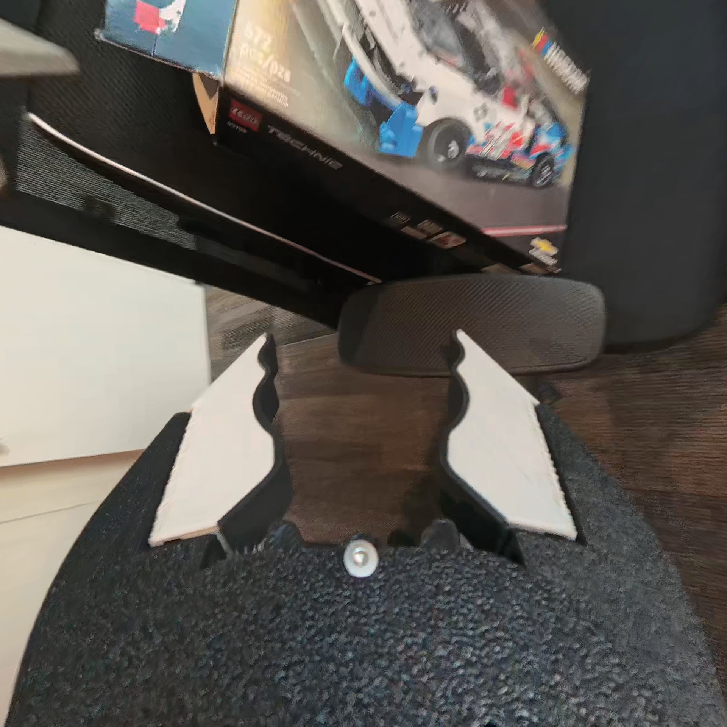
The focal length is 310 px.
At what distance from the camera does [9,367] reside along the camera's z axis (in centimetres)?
110.2

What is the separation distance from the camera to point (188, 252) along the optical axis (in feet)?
1.099

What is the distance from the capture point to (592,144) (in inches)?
15.47

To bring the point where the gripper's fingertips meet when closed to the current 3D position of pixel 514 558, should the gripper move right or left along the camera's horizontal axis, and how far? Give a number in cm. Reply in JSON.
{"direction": "right", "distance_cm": 2.9}

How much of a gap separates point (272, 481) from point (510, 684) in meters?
0.051

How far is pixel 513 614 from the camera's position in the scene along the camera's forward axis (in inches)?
1.78

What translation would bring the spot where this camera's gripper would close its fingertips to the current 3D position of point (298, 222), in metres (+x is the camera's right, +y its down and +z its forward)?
(-0.064, -0.127, 0.152)

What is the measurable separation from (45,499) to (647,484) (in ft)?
6.428

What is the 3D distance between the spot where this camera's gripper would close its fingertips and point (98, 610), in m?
0.124

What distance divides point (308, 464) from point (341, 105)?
1200 millimetres

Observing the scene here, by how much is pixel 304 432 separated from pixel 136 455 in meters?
0.868

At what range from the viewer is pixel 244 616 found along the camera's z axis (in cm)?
4.5

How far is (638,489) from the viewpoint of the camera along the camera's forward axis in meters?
0.673

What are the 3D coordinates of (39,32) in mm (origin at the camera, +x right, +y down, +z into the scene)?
(-222, -226, 209)

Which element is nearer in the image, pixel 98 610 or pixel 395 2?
pixel 98 610

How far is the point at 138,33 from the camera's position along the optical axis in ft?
0.585

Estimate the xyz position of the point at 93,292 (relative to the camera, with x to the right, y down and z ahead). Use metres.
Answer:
(-1.215, -0.321, 1.372)

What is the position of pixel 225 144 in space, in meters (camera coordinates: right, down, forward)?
(-0.111, -0.176, 0.245)

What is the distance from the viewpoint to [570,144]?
37.2cm

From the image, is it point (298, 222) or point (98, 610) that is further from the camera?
point (298, 222)

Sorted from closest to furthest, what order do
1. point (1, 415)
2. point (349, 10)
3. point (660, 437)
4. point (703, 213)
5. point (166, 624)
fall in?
point (166, 624) < point (349, 10) < point (703, 213) < point (660, 437) < point (1, 415)

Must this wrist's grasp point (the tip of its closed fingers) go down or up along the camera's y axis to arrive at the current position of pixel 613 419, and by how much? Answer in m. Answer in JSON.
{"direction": "down", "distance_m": 0.144}

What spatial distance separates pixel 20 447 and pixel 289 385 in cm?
93.9

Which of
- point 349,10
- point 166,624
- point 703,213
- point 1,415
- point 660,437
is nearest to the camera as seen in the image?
point 166,624

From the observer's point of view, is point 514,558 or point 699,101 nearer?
point 514,558

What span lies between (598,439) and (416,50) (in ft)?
2.684

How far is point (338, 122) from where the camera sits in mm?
227
